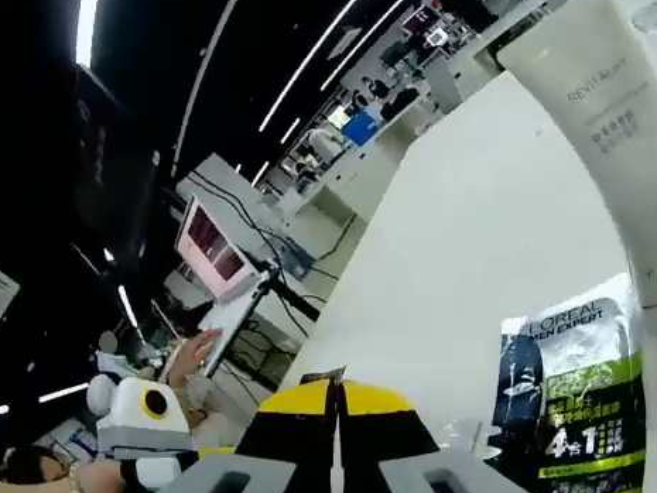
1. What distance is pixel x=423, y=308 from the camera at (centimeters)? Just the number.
34.9
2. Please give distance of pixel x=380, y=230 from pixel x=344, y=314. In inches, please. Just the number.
9.4
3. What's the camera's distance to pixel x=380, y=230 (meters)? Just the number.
0.681
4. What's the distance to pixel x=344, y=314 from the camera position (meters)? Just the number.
0.526
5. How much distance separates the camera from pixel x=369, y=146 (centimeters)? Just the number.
254.6
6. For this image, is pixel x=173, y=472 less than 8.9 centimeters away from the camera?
no
